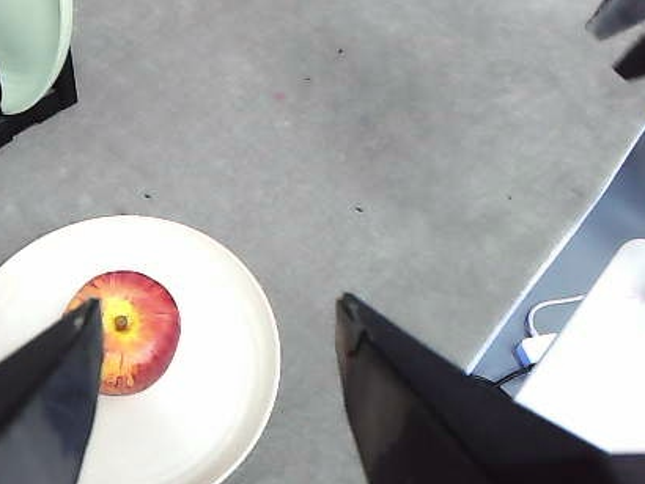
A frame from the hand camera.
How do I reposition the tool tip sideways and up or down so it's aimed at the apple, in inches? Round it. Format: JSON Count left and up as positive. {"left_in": 2, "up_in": -7}
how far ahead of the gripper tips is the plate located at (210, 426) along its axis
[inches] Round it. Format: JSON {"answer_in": 10}
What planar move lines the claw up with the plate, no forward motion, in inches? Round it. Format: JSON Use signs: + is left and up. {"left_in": 0, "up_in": -9}
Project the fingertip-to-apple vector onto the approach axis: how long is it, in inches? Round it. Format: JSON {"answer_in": 10}
